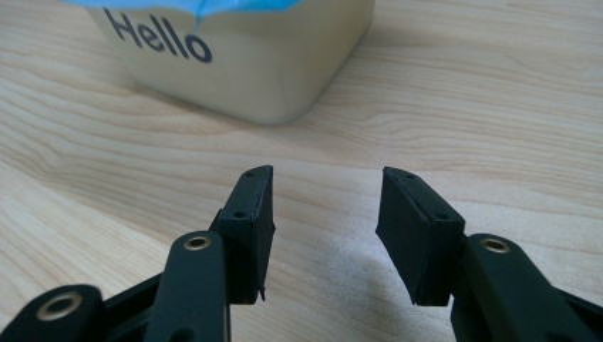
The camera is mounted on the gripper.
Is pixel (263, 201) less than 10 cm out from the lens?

yes

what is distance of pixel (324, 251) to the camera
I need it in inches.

about 5.1 in

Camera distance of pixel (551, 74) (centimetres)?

about 17.3 cm

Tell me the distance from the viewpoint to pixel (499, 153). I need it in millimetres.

about 147 mm

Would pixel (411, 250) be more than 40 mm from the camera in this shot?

yes

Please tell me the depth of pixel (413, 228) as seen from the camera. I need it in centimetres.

about 7.8 cm

